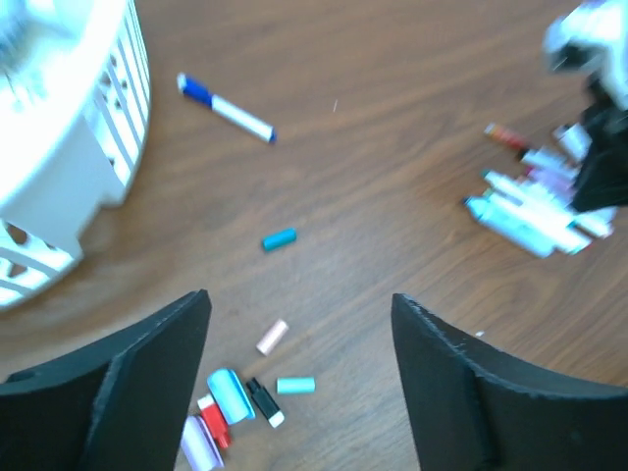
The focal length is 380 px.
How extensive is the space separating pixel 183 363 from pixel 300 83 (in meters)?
0.355

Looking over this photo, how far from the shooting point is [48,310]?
0.999ft

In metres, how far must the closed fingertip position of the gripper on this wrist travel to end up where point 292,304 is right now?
0.192

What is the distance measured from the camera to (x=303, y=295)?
340 millimetres

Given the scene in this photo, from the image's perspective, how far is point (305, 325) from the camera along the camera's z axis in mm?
333

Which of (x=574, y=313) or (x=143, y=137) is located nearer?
(x=143, y=137)

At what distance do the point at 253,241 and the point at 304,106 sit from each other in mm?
158

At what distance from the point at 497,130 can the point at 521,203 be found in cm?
9.0

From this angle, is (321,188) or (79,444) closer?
(79,444)

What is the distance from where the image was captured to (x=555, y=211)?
0.398 metres

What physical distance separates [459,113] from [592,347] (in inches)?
10.92

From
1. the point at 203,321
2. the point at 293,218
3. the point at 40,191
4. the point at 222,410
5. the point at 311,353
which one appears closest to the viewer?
the point at 203,321

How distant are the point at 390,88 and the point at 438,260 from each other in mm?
200

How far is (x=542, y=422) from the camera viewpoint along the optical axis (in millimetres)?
50

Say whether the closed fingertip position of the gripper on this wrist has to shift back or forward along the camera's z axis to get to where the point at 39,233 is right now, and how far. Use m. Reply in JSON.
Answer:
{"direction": "forward", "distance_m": 0.086}

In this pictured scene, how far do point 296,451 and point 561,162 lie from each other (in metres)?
0.403

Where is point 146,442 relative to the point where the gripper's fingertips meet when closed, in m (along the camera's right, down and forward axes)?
(-0.036, 0.027, -0.053)

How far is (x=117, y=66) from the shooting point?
272 millimetres

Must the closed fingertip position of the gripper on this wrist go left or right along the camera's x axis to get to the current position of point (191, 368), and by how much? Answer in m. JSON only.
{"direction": "left", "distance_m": 0.035}

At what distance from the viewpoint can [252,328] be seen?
1.066 ft

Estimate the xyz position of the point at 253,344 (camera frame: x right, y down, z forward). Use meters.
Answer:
(-0.056, 0.089, 0.321)

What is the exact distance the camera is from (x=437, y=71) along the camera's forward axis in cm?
44.5

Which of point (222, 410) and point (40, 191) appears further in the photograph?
point (222, 410)

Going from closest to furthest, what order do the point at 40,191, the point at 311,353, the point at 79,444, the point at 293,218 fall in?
the point at 79,444
the point at 40,191
the point at 311,353
the point at 293,218

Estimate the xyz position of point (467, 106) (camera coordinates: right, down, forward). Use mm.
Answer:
(169, -152, 436)

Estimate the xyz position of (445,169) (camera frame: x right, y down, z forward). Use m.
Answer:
(0.133, -0.074, 0.405)

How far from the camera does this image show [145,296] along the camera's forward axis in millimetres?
319
